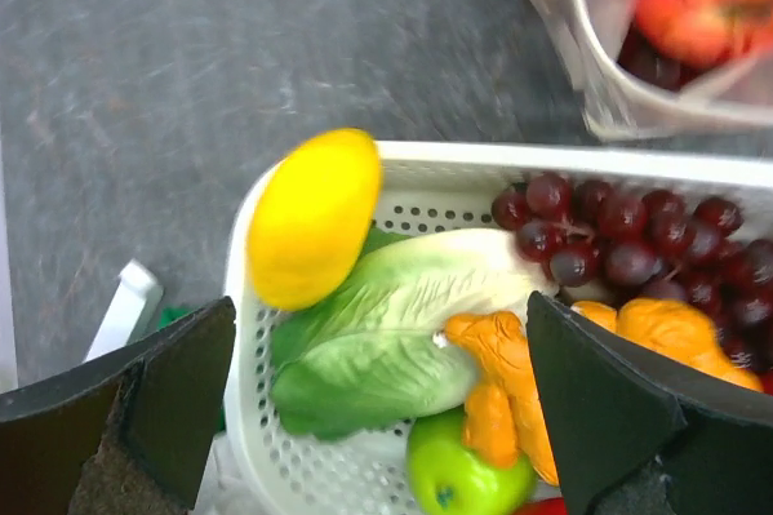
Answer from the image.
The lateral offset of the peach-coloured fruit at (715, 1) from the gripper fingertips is 11 centimeters right.
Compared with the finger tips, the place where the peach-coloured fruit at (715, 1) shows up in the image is higher.
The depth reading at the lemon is 23 centimeters.
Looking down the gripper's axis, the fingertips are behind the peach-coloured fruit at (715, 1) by 9 centimeters.
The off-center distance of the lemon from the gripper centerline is 3 centimeters left.
